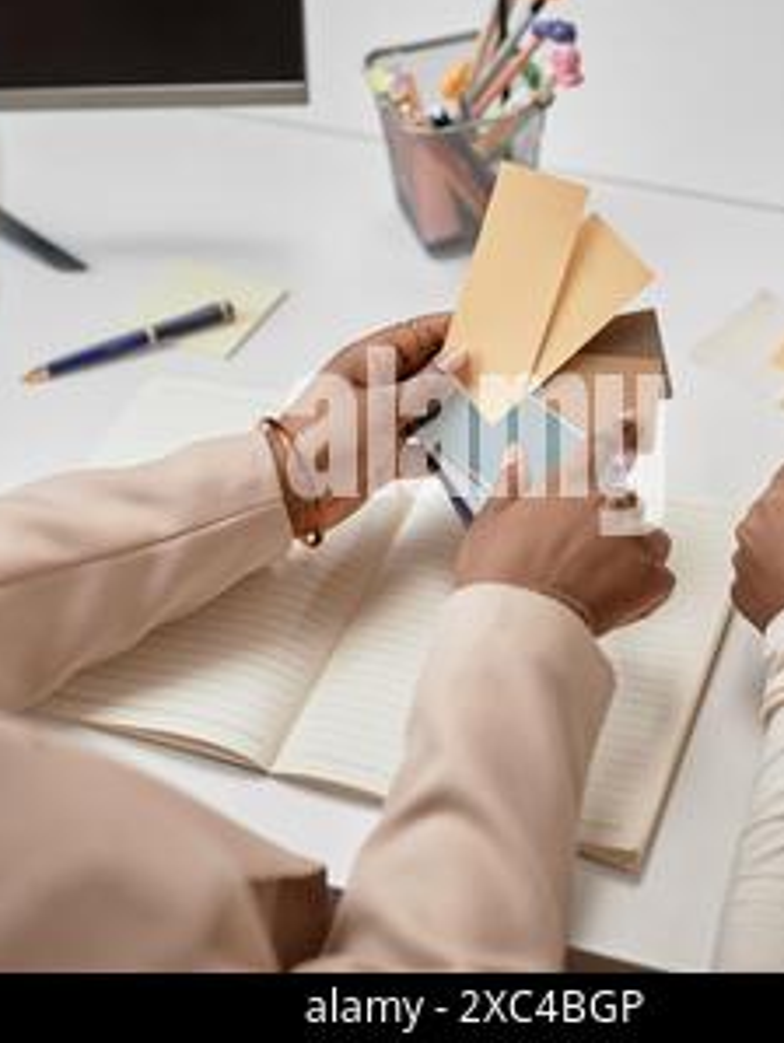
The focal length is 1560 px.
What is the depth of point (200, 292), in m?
1.11
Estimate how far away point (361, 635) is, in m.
0.84
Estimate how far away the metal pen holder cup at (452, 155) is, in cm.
110.9
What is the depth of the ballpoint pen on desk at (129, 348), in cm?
106.8
